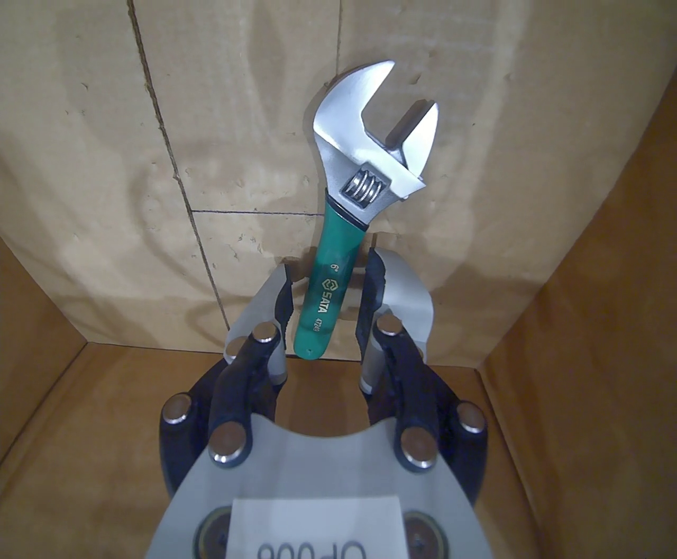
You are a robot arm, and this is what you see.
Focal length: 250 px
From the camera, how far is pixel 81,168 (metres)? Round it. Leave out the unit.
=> 0.10
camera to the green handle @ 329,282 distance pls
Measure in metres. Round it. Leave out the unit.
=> 0.12
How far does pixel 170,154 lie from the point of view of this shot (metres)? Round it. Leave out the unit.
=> 0.10
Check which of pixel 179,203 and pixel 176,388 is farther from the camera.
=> pixel 176,388
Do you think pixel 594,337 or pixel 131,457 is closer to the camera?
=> pixel 594,337
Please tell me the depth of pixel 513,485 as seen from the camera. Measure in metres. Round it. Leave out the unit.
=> 0.12
